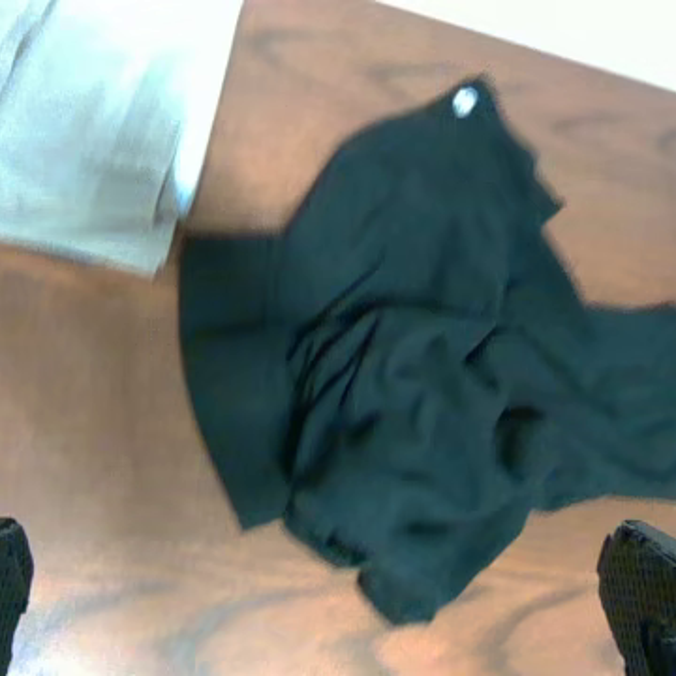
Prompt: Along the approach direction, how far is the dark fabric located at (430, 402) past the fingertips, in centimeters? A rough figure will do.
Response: 26 centimeters

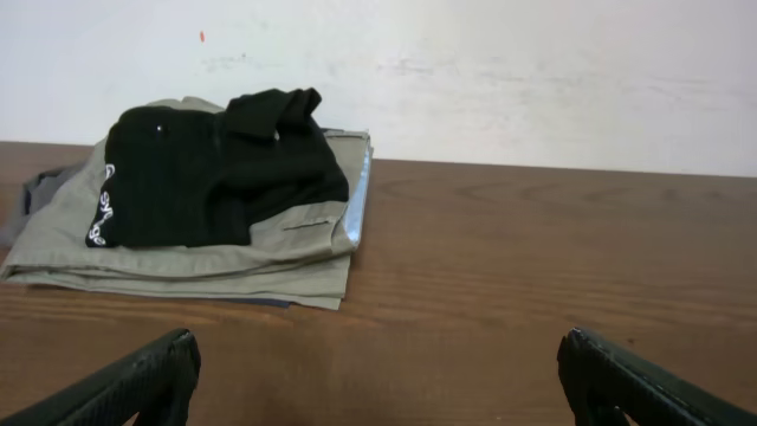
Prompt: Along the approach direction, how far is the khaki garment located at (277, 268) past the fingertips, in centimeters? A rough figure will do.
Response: 20 centimeters

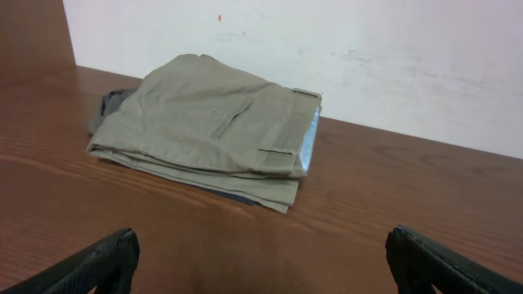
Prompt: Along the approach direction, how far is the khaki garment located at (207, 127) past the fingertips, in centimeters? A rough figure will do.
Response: 27 centimeters

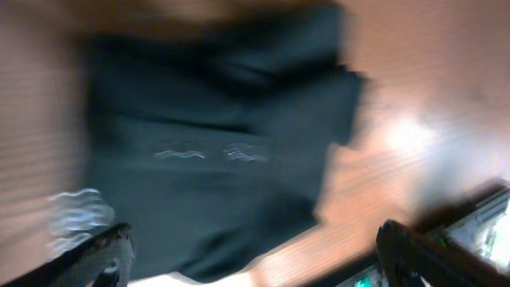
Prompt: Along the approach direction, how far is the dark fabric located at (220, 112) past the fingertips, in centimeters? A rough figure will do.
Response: 12 centimeters

